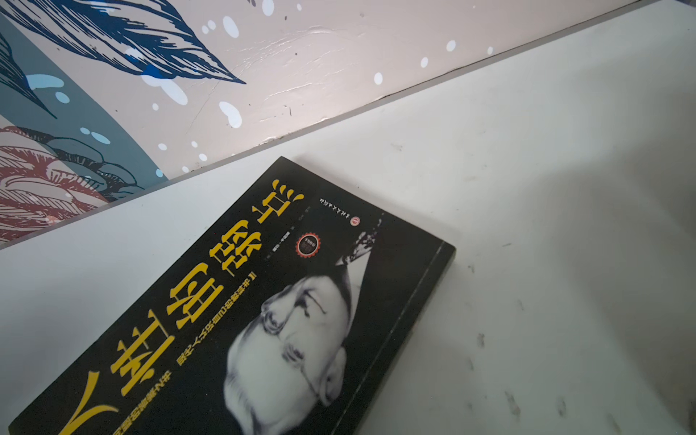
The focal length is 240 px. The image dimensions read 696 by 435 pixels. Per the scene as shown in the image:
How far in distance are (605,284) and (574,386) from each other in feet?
0.122

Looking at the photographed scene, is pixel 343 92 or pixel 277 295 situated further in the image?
pixel 343 92

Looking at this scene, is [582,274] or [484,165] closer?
[582,274]

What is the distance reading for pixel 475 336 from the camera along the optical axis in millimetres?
99

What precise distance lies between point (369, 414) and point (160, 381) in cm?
10.4

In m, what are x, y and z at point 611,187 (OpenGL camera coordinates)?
(0.128, 0.013, -0.116)

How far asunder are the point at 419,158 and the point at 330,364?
4.97 inches

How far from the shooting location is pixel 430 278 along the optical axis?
116mm

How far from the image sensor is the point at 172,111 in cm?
22.1

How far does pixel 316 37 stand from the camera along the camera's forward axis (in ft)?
0.660

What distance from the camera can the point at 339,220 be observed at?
0.143m

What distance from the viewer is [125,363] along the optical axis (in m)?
0.129

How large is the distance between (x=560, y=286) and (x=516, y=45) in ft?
0.729

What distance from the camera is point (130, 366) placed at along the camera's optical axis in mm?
127

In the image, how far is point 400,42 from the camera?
0.211 metres

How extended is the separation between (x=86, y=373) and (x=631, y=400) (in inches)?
9.78

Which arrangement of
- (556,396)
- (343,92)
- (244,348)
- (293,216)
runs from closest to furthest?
(556,396) → (244,348) → (293,216) → (343,92)

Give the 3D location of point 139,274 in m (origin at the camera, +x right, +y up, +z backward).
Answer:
(-0.145, -0.037, -0.173)

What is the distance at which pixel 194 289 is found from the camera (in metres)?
0.139

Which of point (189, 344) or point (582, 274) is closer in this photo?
point (582, 274)

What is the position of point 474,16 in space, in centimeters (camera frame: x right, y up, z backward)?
(11.0, 15.8, -20.4)

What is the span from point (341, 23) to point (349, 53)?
21 mm

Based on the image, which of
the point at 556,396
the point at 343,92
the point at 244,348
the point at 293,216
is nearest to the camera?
the point at 556,396
